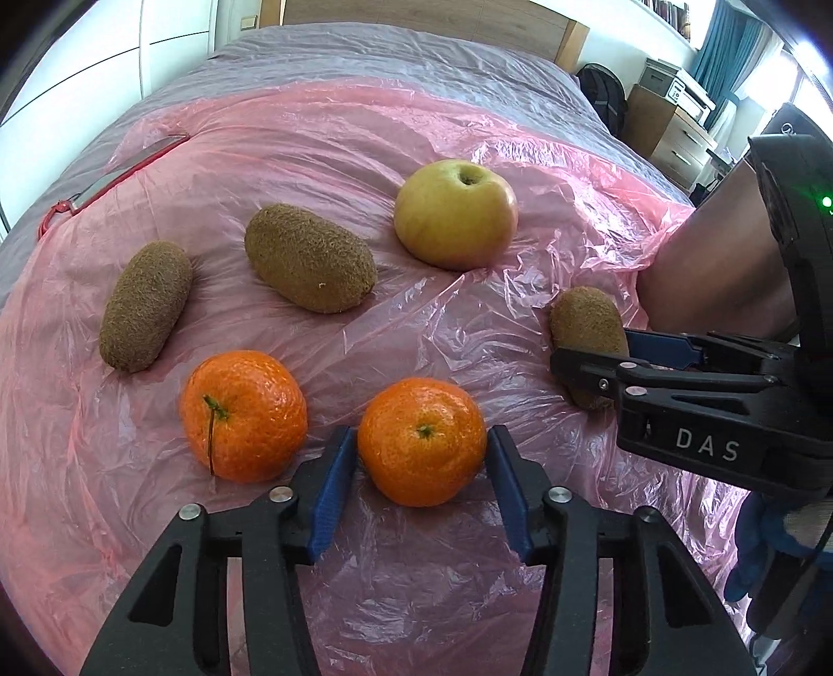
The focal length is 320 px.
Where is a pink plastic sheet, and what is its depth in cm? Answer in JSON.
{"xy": [416, 145], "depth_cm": 21.1}
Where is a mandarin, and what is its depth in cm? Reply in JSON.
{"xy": [421, 441], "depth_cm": 9.3}
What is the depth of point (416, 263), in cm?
17.1
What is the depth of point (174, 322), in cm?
12.3
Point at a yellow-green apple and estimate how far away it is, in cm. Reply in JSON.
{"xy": [455, 213], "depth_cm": 15.1}
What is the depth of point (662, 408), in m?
0.070
